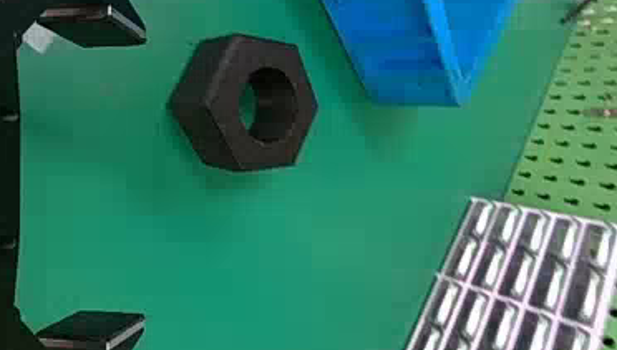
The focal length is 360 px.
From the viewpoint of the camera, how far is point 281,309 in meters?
0.342

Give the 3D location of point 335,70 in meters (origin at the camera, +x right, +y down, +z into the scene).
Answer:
(0.027, -0.101, 0.345)

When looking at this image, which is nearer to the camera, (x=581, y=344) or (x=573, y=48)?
(x=581, y=344)

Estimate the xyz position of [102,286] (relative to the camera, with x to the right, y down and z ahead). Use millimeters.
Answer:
(-129, 70, 226)

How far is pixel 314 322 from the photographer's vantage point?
1.254 feet

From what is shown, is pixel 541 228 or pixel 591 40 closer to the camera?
pixel 541 228

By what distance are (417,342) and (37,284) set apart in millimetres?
510

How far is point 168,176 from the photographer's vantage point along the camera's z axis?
24.6cm

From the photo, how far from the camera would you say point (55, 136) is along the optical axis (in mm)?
198

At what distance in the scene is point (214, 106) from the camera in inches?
8.25

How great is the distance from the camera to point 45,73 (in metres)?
0.191

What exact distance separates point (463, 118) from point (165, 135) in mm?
480

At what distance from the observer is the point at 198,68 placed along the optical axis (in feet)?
0.747

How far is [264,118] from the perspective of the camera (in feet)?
0.911

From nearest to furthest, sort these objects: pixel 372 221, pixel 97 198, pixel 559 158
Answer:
1. pixel 97 198
2. pixel 372 221
3. pixel 559 158

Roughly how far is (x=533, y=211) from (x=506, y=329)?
0.651ft

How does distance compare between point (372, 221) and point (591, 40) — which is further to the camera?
point (591, 40)

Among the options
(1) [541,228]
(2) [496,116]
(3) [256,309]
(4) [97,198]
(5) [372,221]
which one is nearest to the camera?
(4) [97,198]

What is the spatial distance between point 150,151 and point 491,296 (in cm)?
52.9

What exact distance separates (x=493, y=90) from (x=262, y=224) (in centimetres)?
53.3

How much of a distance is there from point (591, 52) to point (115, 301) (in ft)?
3.741

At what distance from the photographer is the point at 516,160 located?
81.0 centimetres

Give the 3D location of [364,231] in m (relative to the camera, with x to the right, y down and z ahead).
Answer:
(0.066, 0.067, 0.423)
